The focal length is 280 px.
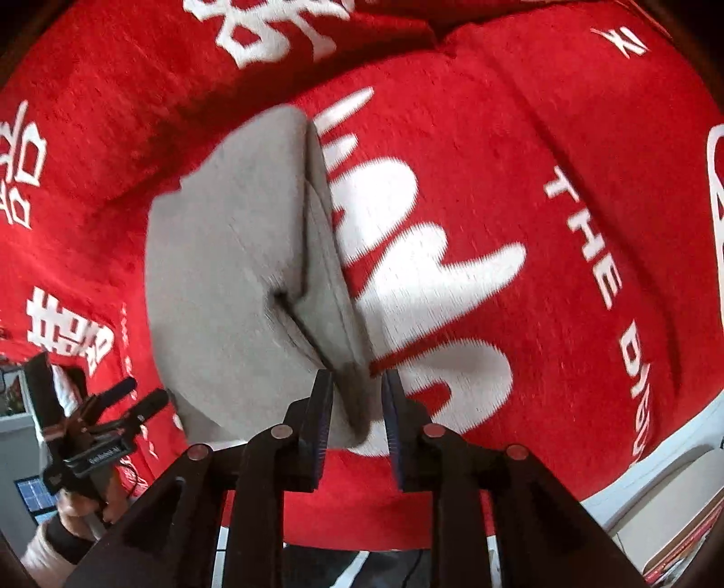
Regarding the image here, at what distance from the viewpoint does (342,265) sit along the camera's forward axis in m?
0.185

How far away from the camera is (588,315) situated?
0.426 feet

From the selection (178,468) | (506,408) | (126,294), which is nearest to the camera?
(178,468)

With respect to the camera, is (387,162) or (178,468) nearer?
(178,468)

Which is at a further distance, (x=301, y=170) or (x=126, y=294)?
(x=126, y=294)

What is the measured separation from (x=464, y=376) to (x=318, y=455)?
11.0 centimetres

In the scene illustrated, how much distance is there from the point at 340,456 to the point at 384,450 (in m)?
0.036

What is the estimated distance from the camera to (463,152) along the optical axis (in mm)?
167

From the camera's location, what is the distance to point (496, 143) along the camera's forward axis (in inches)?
6.24

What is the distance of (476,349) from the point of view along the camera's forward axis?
15.4 centimetres

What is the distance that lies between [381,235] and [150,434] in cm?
48.3

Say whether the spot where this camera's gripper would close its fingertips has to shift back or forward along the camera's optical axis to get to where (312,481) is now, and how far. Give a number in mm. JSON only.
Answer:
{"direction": "back", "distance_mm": 61}

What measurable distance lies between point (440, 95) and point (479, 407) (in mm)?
244

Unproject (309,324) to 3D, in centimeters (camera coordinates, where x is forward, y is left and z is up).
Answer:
(17.0, 2.8, -1.0)

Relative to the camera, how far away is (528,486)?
5.3 centimetres

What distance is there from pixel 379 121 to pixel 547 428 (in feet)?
0.851

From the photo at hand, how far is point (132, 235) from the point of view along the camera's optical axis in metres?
0.339

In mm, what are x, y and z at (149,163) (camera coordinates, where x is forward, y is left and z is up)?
(249, 267, 187)

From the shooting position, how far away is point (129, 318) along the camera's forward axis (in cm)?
38.3

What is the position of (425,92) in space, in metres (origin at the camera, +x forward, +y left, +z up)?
(0.183, -0.061, 0.189)

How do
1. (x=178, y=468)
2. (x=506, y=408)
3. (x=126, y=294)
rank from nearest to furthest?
(x=178, y=468) → (x=506, y=408) → (x=126, y=294)

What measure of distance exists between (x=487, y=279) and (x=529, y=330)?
0.041m

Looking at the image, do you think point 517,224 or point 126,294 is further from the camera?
point 126,294

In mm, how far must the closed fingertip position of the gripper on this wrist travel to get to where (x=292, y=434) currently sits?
54

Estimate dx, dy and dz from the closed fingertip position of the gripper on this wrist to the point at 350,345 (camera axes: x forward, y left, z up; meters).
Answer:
(0.032, 0.004, 0.015)

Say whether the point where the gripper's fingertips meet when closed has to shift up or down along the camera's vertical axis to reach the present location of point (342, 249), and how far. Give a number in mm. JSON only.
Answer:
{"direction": "up", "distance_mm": 76}

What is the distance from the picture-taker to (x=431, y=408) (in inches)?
6.40
